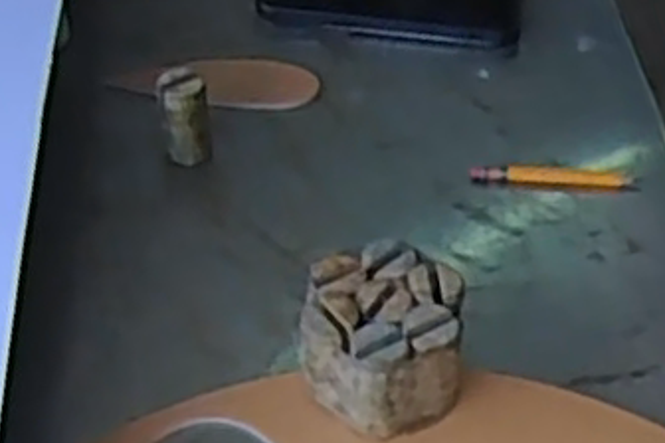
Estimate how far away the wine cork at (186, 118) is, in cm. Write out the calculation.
Edges: (176, 68), (194, 169)
True span: about 5.5 cm
Apparent span = sqrt((194 - 176)^2 + (169 - 68)^2) = 103 px
Focal length: about 1230 px
Distance from the camera = focal length * true span / apparent span = 1230 * 5.5 / 103 = 65.7 cm
